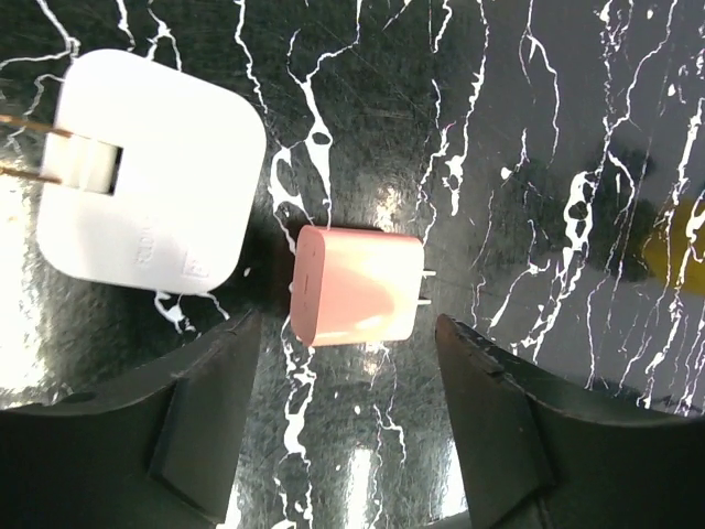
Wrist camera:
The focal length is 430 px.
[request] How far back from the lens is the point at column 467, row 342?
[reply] 0.12 metres
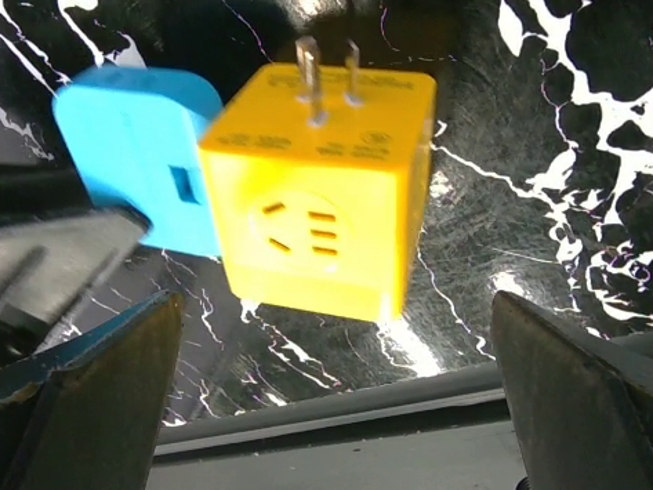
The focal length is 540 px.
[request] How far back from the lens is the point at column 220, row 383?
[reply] 0.34 metres
